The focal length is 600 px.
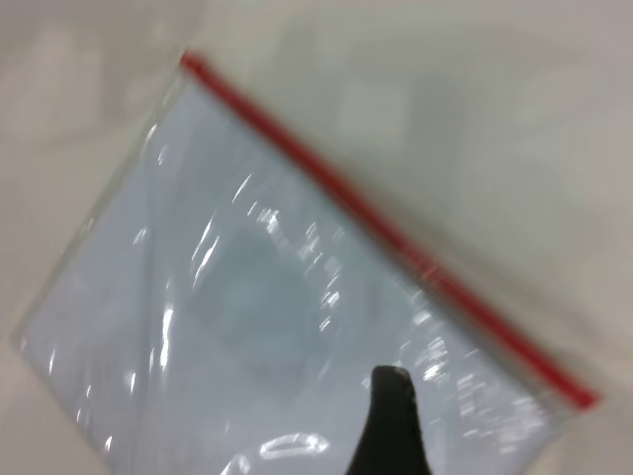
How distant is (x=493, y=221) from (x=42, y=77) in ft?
1.175

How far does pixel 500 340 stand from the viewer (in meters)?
0.294

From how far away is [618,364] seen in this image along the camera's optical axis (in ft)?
0.887

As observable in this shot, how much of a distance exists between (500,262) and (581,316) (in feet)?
0.140

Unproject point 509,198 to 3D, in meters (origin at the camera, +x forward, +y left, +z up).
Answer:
(0.296, -0.097, 0.022)

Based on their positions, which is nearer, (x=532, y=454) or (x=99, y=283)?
(x=532, y=454)

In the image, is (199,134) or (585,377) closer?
(585,377)

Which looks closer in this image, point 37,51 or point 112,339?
point 112,339

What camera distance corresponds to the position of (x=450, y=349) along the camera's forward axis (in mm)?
303

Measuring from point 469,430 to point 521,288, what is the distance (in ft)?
0.243

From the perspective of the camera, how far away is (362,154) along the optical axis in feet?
1.095

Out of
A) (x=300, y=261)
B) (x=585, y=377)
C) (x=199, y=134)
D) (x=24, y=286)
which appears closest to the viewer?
(x=585, y=377)

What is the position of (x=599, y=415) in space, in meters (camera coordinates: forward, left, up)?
(0.272, -0.129, -0.078)

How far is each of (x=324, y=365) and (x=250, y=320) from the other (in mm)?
54

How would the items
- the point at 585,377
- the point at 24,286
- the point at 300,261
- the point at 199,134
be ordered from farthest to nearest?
the point at 24,286
the point at 199,134
the point at 300,261
the point at 585,377

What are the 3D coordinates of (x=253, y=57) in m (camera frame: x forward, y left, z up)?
(0.374, 0.036, 0.114)

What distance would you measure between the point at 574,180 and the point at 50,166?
357mm

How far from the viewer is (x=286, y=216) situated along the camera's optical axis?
352 millimetres

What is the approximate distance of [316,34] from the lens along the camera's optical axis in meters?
0.354

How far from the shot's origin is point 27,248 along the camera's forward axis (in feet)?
1.482

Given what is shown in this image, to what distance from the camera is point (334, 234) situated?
1.106ft

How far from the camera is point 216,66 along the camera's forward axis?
1.272ft

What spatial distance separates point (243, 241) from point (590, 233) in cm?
18.9
